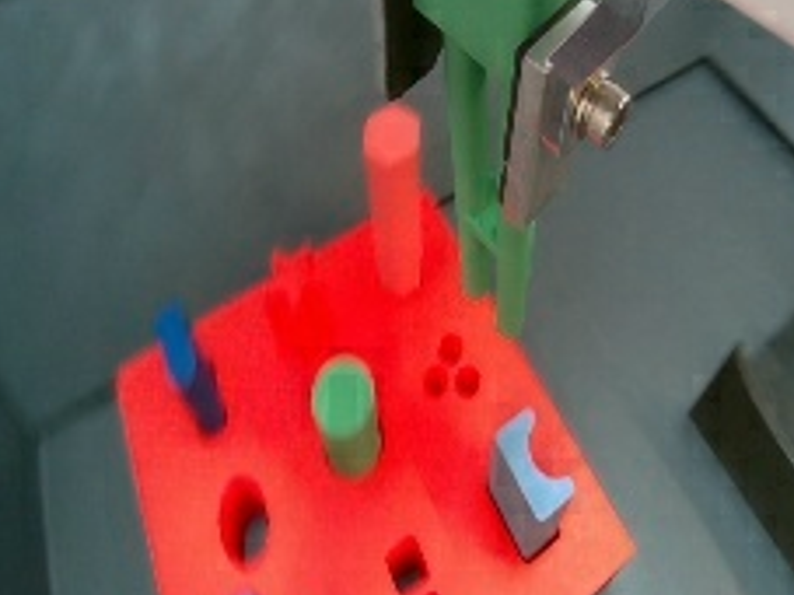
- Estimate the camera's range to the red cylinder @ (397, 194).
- 12.3 in
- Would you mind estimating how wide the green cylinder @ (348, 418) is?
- 1.2 in
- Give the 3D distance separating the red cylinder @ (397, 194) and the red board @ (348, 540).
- 5.8 in
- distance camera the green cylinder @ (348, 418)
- 11.1 in
